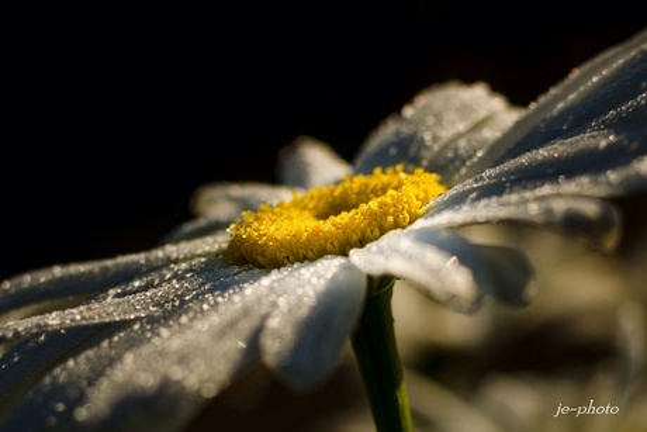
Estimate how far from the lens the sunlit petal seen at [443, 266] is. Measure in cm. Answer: Depth: 8.2 centimetres.
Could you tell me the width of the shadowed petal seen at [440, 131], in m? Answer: 0.009 metres or so.
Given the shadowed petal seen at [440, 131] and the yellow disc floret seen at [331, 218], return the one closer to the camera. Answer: The yellow disc floret sits closer.
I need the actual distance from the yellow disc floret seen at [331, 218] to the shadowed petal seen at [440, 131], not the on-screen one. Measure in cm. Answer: I get 2.5 centimetres.
